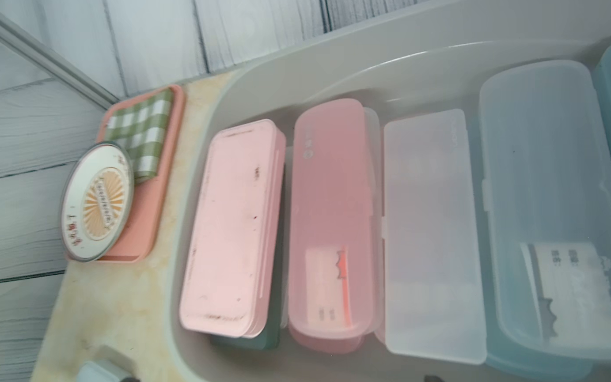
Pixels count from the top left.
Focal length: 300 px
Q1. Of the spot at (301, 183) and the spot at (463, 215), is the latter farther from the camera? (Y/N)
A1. N

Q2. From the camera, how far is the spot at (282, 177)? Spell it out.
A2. twenty-nine centimetres

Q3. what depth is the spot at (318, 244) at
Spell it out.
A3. twenty-seven centimetres

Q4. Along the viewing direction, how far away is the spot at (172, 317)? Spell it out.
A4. twenty-six centimetres

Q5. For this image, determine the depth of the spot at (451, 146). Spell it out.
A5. twenty-seven centimetres

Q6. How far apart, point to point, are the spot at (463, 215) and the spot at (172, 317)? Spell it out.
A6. twenty-seven centimetres

